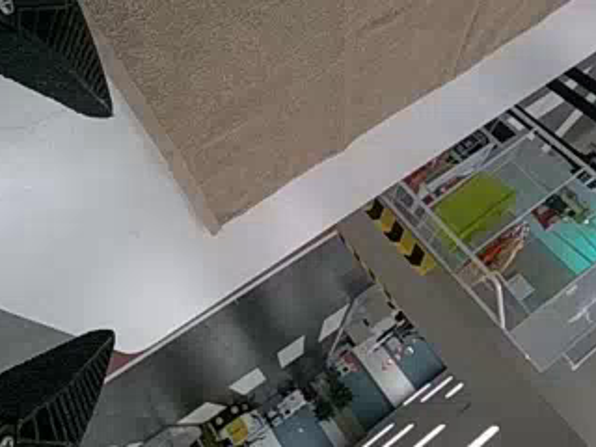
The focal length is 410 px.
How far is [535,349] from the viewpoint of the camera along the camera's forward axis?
5.911 feet

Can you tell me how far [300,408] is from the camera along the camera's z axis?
44.041 feet

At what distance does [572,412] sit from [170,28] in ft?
8.407

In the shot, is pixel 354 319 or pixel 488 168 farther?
pixel 354 319

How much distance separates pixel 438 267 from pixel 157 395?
10.671ft

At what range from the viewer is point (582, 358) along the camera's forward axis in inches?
78.98

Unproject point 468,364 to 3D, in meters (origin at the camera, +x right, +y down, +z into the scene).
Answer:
(1.078, 0.895, 2.624)

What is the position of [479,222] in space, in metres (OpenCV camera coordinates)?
(0.801, -0.004, 1.832)

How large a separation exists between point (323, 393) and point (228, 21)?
14.482 m

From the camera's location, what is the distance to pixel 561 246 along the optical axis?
2.426 m

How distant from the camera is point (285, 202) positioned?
55.6 cm

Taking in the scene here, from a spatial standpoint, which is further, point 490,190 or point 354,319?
point 354,319

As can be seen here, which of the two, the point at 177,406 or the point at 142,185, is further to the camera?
the point at 177,406

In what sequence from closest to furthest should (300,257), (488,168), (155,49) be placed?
1. (155,49)
2. (488,168)
3. (300,257)

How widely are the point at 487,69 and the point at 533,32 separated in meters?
0.085

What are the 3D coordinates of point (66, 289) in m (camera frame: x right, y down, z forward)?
(-0.240, 0.068, 0.403)

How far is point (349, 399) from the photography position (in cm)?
1327.4

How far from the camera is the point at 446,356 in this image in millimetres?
2855

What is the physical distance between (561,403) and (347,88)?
234.6 centimetres

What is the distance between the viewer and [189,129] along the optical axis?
1.076 feet

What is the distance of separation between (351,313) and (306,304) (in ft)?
9.493

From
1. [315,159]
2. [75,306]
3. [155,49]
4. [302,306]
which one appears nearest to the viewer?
[155,49]

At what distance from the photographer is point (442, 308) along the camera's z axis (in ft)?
8.374
